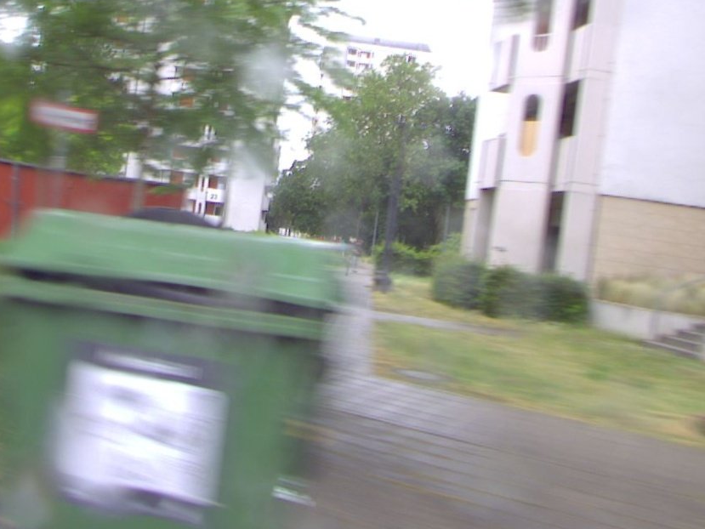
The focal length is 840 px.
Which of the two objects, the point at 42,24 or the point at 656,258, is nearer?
the point at 42,24

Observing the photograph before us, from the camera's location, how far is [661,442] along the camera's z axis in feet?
26.5

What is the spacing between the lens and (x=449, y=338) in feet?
47.0

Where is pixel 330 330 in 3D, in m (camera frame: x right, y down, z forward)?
(-0.09, 0.22, 3.00)

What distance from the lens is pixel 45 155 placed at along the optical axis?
13353mm

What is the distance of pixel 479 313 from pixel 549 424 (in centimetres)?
1284

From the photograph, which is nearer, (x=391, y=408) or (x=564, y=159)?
(x=391, y=408)

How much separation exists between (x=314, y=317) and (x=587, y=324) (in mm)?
18672

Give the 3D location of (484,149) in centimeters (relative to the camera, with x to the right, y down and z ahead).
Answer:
(404, -355, 2786)

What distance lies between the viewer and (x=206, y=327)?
9.32 feet

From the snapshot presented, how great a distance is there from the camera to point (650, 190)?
21694 millimetres

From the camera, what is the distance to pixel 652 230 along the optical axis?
21808 millimetres

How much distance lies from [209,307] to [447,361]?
8196 mm

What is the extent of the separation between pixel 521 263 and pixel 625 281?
110 inches

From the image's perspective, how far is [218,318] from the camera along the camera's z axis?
2866mm

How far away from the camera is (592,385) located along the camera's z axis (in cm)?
1081

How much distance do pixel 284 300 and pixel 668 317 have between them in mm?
17207

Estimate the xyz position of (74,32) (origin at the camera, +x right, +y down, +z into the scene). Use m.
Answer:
(-3.81, -3.08, 10.99)

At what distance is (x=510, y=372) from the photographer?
33.7 ft

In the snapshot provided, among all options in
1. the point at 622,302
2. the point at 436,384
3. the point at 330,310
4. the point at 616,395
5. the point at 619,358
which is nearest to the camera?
the point at 330,310

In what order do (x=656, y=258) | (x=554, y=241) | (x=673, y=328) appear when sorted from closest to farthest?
(x=673, y=328), (x=656, y=258), (x=554, y=241)

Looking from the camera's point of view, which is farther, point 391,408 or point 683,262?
point 683,262

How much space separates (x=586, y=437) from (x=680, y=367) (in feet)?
26.0
